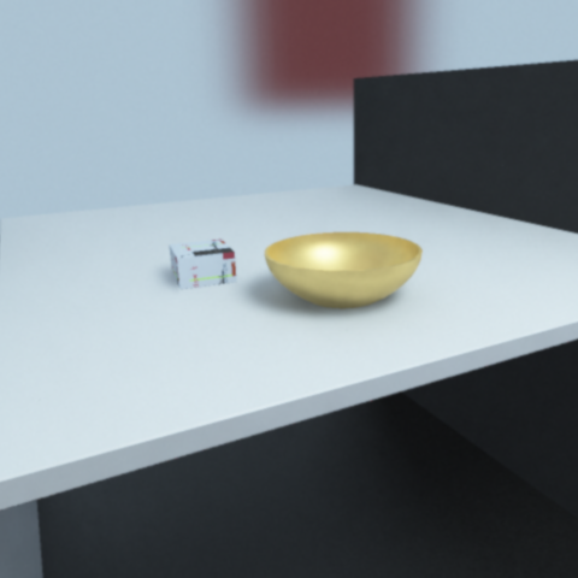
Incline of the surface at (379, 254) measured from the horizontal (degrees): 56
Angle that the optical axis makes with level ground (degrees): 18
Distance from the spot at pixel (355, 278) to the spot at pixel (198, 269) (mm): 303
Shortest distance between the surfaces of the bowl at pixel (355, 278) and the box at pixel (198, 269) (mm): 77
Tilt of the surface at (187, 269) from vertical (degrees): 0
